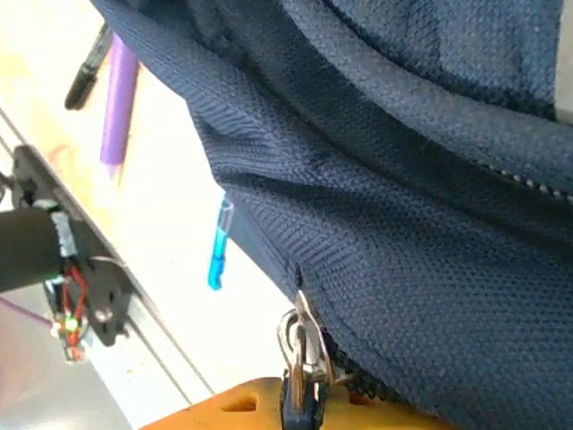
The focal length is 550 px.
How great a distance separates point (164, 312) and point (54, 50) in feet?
0.723

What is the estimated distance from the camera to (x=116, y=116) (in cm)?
35.4

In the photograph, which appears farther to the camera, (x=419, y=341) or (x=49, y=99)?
(x=49, y=99)

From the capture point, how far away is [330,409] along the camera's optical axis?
0.077 meters

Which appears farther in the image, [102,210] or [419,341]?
[102,210]

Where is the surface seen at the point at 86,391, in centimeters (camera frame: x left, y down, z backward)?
(18.1, 16.0, -50.3)

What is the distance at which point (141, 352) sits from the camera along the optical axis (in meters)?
0.411

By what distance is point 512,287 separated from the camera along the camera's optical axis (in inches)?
2.75

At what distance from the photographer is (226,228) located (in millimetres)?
290

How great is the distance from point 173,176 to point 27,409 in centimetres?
47.4

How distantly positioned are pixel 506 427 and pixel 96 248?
393mm

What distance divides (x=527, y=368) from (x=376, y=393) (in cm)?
2.2

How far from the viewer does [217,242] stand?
0.307 m

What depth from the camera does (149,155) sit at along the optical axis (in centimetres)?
35.0

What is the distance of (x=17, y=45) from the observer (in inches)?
18.70

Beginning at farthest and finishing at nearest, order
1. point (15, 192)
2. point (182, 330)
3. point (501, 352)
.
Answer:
point (15, 192) > point (182, 330) > point (501, 352)

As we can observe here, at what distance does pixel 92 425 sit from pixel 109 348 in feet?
0.360

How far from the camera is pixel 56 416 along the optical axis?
57.9cm

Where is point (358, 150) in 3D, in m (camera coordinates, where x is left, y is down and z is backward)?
(-0.012, -0.011, -0.090)

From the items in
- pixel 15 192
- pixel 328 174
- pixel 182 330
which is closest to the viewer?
pixel 328 174

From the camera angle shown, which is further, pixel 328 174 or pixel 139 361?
pixel 139 361

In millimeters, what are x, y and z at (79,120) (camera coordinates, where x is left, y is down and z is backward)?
(155, -71, -413)

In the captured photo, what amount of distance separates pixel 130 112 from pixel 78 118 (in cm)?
8.2
